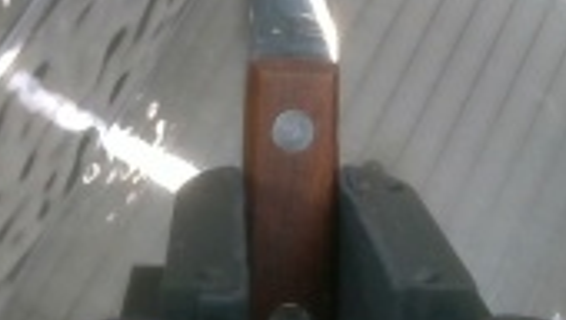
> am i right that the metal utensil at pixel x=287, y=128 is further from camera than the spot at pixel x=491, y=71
No
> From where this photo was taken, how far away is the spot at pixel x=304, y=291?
Approx. 88 mm
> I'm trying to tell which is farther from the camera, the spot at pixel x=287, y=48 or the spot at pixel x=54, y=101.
The spot at pixel x=54, y=101
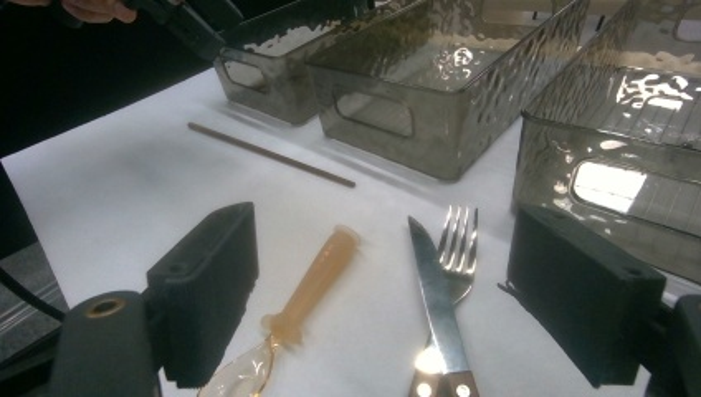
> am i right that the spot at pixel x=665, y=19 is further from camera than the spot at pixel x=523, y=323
Yes
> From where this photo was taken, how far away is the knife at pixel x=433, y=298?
Approx. 199 mm
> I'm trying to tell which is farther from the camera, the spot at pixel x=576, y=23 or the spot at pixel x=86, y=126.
The spot at pixel x=86, y=126
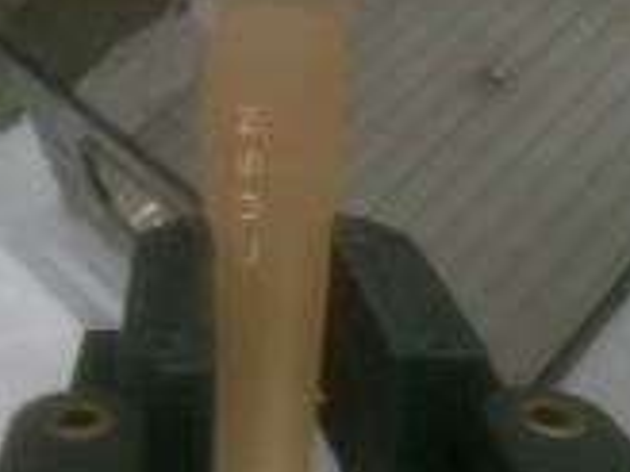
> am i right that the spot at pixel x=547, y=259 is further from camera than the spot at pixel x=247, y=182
Yes
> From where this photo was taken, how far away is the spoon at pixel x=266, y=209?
Approx. 85 mm
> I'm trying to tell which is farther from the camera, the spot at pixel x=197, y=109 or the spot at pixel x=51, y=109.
The spot at pixel x=197, y=109
